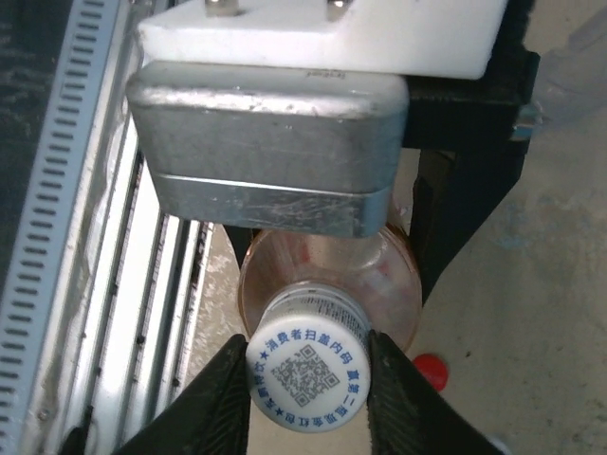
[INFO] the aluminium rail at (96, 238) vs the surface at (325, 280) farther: the aluminium rail at (96, 238)
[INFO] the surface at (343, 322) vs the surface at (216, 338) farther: the surface at (216, 338)
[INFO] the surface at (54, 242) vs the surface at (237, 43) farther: the surface at (54, 242)
